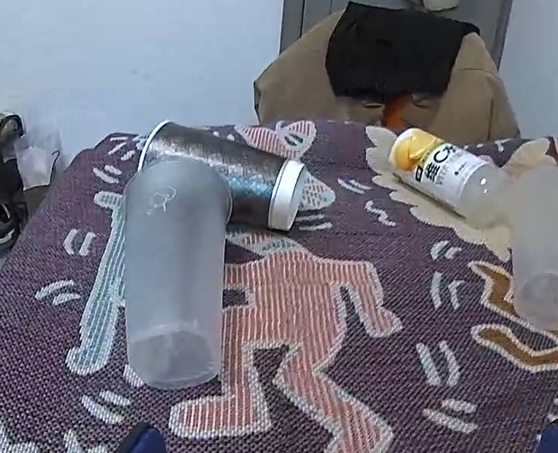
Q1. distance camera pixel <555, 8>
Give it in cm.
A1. It's about 133.9 centimetres away.

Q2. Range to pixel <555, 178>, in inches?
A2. The depth is 15.3 inches.

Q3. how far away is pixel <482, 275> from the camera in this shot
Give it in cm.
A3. The depth is 37.6 centimetres.

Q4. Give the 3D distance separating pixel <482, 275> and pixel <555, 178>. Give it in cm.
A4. Somewhere around 12.6 centimetres.

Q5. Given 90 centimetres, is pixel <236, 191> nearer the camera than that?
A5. yes

